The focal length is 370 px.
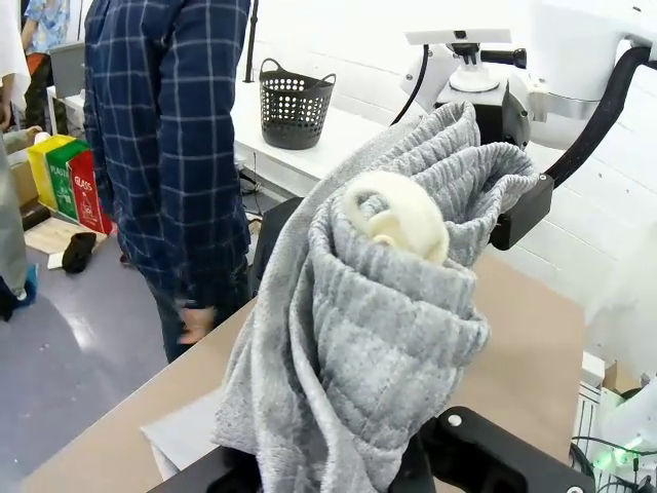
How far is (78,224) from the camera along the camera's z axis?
1914 mm

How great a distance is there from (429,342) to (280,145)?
1.083 meters

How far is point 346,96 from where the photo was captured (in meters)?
1.836

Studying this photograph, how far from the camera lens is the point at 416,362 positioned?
8.5cm

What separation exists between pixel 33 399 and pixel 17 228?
0.799 m

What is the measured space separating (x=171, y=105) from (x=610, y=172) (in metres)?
1.683

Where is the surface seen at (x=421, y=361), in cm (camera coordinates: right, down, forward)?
(2.3, 2.7, 8.5)

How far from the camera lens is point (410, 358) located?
0.279 feet

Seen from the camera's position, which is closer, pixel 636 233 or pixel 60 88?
pixel 636 233

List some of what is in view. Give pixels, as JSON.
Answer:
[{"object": "white drawcord", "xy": [396, 215]}, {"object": "ribbed waistband", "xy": [379, 308]}]

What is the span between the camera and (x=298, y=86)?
1114 mm

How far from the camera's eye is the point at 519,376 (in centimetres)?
55.6

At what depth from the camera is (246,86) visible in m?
1.598

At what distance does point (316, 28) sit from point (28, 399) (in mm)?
2238

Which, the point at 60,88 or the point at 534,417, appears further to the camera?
the point at 60,88

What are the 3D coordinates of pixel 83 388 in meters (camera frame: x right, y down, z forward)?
(-0.986, 0.558, 1.199)

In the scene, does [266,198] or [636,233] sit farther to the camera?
[266,198]

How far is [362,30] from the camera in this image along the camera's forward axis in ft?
5.321
